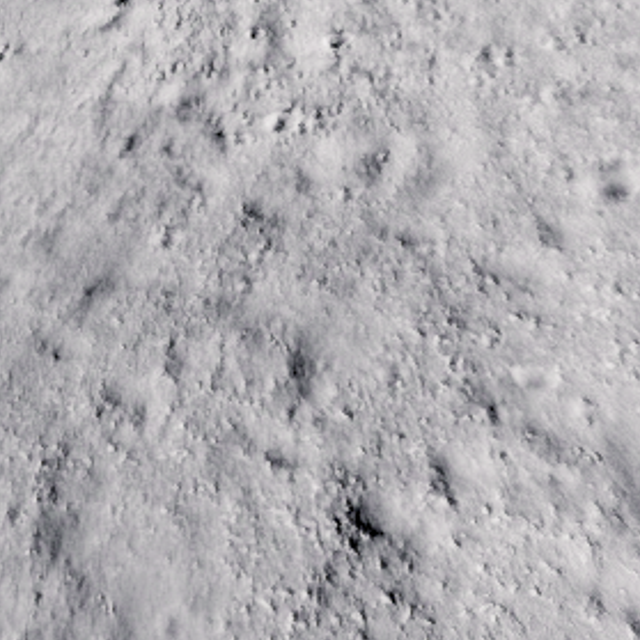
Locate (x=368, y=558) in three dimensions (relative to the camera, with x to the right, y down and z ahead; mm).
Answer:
(457, 2632, 8996)

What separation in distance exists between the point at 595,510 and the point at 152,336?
6.34m

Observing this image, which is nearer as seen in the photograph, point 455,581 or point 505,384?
point 455,581

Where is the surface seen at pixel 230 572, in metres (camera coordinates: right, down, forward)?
(-1.12, 2.90, 9.04)

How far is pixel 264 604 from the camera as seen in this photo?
8.77m

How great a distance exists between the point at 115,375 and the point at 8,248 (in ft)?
13.4

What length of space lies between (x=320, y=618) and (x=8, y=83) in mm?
14353

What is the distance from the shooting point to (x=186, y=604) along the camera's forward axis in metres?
8.84

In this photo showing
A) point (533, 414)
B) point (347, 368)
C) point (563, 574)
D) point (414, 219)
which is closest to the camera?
point (563, 574)

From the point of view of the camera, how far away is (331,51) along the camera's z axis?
15348 millimetres

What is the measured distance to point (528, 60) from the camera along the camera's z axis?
13847 millimetres

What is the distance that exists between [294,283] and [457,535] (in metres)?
4.45

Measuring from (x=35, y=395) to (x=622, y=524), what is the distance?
790 cm

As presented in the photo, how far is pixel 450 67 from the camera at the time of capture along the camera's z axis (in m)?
14.2

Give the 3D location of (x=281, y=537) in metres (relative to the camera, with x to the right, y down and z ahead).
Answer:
(-0.54, 2.54, 9.26)

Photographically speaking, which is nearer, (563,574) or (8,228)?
(563,574)

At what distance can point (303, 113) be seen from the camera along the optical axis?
1428cm

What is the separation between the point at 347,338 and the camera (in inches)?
431

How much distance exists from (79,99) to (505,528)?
41.2 ft

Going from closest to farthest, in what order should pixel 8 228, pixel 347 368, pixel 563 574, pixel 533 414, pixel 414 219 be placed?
pixel 563 574 < pixel 533 414 < pixel 347 368 < pixel 414 219 < pixel 8 228

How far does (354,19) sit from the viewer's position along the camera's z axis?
15.9 meters

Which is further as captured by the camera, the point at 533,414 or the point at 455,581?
the point at 533,414

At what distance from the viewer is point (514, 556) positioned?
877 centimetres
